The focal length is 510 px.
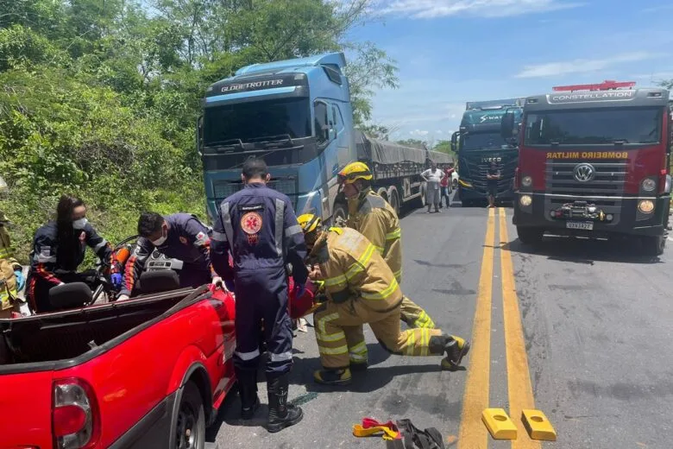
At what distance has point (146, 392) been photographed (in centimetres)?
226

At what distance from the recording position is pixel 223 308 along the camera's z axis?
346 centimetres

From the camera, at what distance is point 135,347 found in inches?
88.6

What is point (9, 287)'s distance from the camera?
4.05 m

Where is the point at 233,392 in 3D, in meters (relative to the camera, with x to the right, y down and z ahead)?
(-0.79, 1.29, 3.90)

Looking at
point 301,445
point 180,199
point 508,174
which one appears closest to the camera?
point 301,445

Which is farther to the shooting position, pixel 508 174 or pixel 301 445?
pixel 508 174

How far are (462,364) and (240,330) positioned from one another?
6.31 feet

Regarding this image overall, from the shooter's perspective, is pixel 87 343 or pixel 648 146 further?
pixel 648 146

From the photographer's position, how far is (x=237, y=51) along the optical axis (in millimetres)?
19141

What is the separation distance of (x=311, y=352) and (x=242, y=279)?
63.8 inches

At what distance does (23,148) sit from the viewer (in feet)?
32.7

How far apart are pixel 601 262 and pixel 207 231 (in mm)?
6547

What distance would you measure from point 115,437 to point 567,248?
894cm

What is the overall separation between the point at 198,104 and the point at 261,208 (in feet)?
49.5

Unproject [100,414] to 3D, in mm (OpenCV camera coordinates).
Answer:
(-910, 734, 1961)

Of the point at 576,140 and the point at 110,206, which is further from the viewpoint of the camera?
the point at 110,206

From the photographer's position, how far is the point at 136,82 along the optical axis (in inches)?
681

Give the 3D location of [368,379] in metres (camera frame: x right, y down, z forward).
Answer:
(0.26, 1.23, 4.04)

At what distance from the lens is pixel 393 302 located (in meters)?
3.87

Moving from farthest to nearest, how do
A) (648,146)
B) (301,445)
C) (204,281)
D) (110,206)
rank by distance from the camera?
(110,206)
(648,146)
(204,281)
(301,445)

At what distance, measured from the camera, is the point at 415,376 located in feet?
13.3

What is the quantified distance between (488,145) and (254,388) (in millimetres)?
15287
